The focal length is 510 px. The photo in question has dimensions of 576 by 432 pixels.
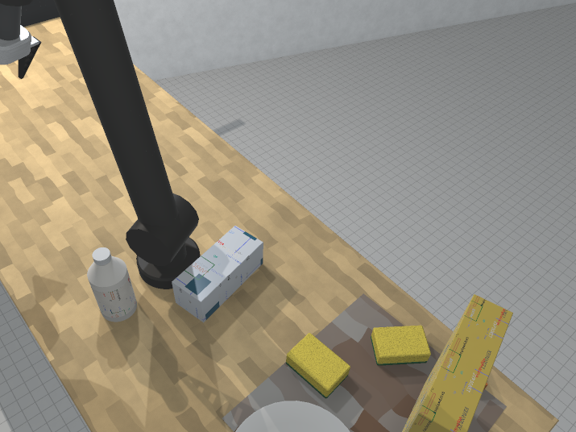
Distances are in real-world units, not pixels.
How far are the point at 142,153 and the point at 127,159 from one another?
0.027 metres

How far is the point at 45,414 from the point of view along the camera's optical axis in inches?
63.83

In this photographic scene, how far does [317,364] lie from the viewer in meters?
0.902

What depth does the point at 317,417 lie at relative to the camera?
2.801 feet

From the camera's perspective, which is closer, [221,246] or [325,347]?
[325,347]

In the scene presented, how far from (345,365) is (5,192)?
0.882 m

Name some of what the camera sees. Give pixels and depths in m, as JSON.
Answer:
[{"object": "box", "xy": [453, 388], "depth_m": 0.625}, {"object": "bottle", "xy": [111, 286], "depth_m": 0.901}, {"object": "sponge", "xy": [317, 365], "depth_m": 0.901}]

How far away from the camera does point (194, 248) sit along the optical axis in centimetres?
106.9

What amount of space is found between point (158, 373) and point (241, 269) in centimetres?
24.7

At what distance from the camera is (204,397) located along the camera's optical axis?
0.885m

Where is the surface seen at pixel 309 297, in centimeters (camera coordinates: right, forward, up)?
(4.4, 104.2, -16.6)

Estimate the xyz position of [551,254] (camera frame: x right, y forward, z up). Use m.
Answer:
(1.128, 2.208, -0.164)

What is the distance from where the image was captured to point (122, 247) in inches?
43.52

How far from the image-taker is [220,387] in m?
0.900

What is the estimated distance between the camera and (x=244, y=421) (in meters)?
0.836

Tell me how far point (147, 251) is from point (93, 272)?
111mm
